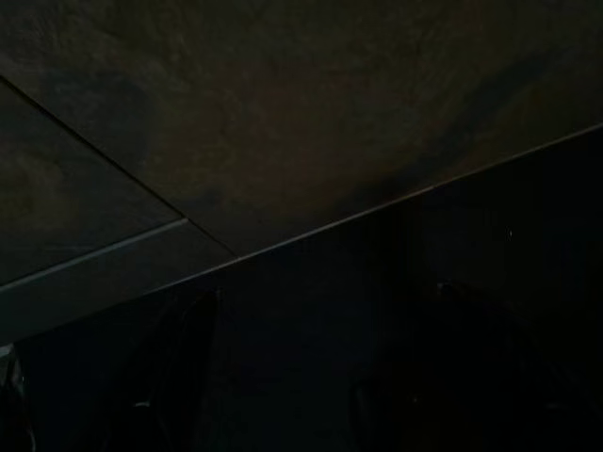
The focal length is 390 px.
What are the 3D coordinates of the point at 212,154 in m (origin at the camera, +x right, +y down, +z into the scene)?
(-0.071, -0.055, 0.294)

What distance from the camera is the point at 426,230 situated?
2.286ft

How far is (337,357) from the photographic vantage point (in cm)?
65.9

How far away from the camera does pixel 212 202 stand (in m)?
0.38

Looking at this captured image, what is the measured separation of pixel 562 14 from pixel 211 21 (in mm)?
255

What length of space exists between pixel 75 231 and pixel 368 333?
0.49 meters

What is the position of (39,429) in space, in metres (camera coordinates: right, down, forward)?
(-0.483, 0.374, 0.688)

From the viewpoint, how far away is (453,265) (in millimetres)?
680

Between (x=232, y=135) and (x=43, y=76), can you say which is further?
(x=232, y=135)

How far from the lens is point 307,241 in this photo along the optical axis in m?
0.70

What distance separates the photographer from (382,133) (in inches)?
14.22

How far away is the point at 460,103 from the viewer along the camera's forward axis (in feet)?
1.16

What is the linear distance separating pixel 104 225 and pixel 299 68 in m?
0.23

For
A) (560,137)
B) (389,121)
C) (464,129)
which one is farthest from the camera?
(560,137)

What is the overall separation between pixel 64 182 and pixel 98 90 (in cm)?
9.7

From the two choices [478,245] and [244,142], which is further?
[478,245]

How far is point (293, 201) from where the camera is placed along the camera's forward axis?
18.26 inches

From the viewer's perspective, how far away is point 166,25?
0.18 meters

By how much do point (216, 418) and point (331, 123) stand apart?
56.8 centimetres

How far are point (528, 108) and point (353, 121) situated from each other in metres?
0.25

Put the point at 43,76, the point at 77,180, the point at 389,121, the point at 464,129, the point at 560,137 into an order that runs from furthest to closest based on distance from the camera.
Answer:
the point at 560,137 → the point at 464,129 → the point at 389,121 → the point at 77,180 → the point at 43,76

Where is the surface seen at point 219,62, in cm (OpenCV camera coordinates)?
(-4.7, -8.9, 20.7)

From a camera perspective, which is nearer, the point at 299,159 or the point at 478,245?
the point at 299,159
